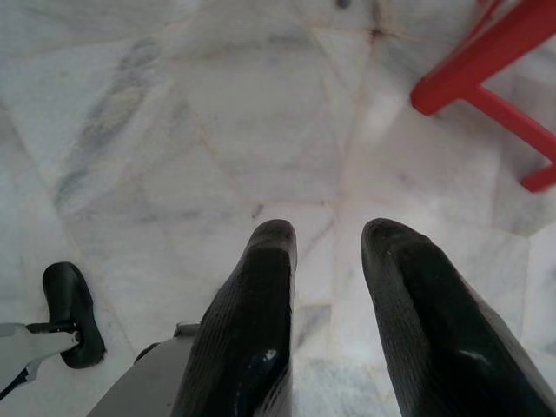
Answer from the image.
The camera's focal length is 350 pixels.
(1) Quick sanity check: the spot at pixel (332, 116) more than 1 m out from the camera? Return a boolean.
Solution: false
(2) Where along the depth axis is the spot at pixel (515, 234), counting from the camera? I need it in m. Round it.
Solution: roughly 0.77 m
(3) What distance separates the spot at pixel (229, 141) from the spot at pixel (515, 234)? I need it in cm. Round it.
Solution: roughly 66 cm
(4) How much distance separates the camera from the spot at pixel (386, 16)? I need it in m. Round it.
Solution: roughly 0.80 m
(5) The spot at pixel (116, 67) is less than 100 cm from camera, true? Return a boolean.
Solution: true
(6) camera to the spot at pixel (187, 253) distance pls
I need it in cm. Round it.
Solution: roughly 70 cm
